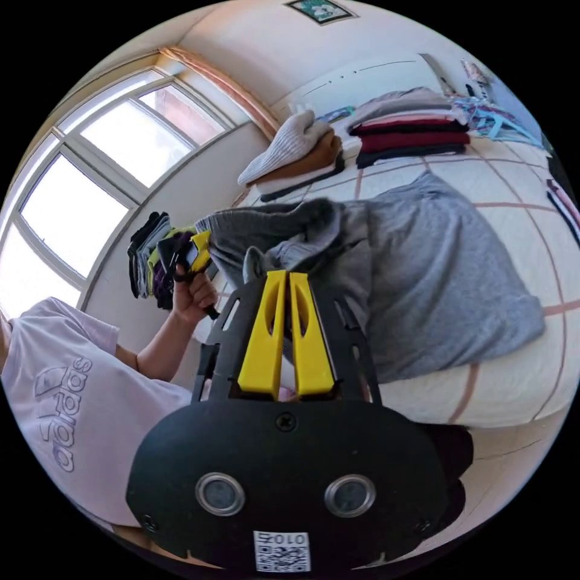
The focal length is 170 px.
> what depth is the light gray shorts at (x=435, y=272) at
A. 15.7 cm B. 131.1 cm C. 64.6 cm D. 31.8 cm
A.
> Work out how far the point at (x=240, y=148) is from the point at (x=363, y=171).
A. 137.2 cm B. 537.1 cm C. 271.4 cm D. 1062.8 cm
A.
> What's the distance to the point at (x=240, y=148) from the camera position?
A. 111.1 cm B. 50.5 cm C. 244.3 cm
A.
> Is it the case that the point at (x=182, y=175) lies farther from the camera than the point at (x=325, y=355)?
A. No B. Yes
B.
